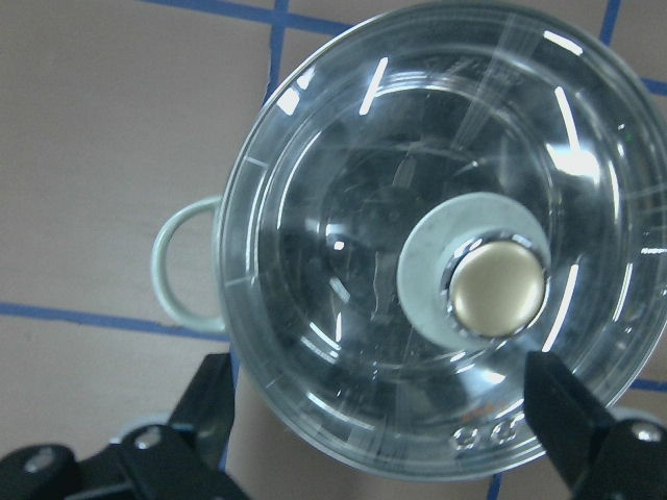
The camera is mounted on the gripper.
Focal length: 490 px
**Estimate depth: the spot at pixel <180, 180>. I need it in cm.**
36.7 centimetres or so.

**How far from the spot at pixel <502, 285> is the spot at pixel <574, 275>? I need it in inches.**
The distance is about 4.8 inches.

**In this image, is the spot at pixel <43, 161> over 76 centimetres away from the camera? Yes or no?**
No.

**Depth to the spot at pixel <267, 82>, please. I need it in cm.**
Close to 35.9 centimetres.

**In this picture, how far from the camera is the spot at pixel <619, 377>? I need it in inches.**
Estimated at 10.3 inches.

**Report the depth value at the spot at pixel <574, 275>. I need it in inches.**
About 11.5 inches.

